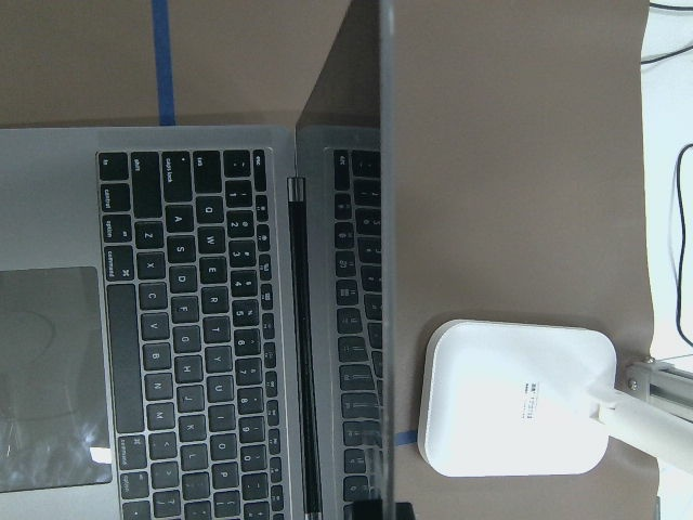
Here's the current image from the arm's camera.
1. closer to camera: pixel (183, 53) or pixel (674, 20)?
Pixel (183, 53)
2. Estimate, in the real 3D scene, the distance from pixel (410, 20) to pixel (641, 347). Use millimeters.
342 mm
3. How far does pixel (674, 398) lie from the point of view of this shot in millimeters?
367 mm
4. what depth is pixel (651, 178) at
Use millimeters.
510 mm
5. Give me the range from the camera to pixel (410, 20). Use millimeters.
380 mm
